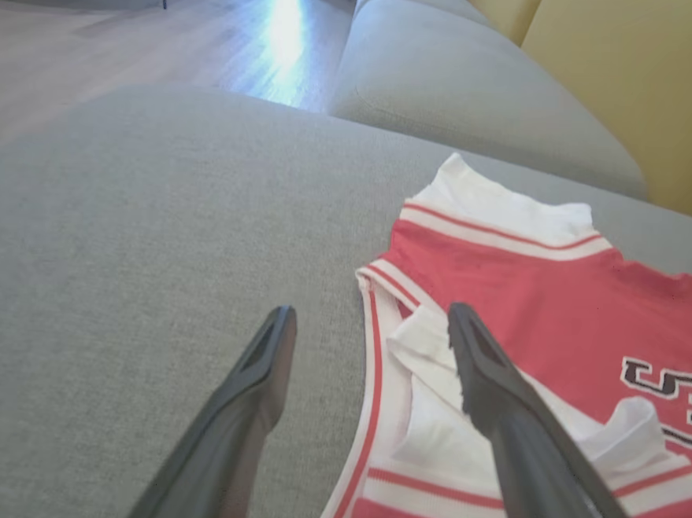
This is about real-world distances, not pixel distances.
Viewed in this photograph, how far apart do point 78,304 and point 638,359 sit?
30.3 cm

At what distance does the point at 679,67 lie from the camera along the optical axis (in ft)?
2.21

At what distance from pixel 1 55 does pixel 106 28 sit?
46.0 centimetres

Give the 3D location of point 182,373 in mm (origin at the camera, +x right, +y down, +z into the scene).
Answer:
(-71, 50, 167)

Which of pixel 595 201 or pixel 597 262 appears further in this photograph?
pixel 595 201

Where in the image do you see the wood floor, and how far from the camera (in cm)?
[283, 22], 221.4 cm

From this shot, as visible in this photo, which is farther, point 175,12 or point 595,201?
point 175,12

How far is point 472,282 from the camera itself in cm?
23.3

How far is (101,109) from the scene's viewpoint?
341 mm

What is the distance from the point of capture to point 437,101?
0.60 meters

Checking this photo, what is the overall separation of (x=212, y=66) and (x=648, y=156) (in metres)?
1.41

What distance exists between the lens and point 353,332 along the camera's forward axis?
19.6cm

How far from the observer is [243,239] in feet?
0.76

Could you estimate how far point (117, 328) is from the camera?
17.8 centimetres

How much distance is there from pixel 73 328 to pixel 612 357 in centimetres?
28.1

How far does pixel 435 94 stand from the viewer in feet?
2.02

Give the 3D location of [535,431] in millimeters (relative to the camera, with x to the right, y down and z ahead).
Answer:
(34, 31, 64)
